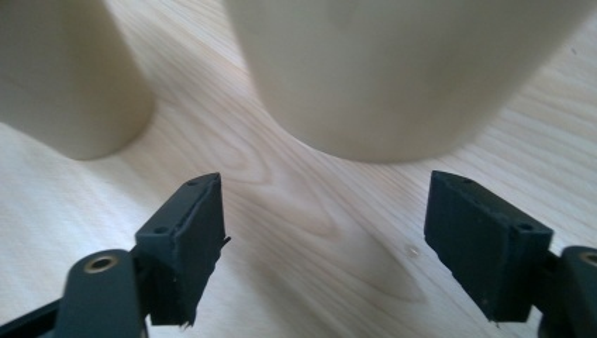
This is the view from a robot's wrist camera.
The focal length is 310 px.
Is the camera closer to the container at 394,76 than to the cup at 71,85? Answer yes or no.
yes
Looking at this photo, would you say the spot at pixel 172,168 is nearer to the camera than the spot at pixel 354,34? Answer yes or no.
no
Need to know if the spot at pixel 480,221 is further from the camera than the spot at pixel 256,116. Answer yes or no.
no
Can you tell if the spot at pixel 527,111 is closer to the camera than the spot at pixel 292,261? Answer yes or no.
no
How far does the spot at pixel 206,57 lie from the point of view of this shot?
~17.3 cm
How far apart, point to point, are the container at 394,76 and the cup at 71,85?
~11.3 cm
